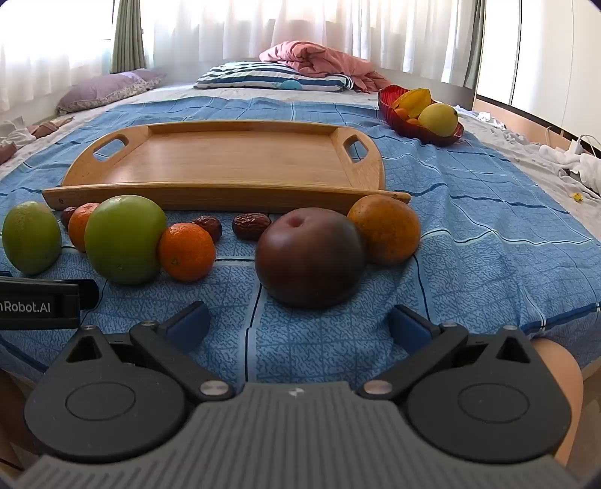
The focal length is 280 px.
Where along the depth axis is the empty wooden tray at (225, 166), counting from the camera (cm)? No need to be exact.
Roughly 30 cm
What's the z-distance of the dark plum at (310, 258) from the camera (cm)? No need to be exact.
Roughly 14 cm
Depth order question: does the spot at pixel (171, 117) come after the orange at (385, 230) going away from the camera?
Yes
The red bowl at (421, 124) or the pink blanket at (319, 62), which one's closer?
The red bowl
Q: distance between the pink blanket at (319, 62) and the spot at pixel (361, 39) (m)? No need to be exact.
Roughly 0.62 m
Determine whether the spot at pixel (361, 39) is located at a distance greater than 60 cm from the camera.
Yes
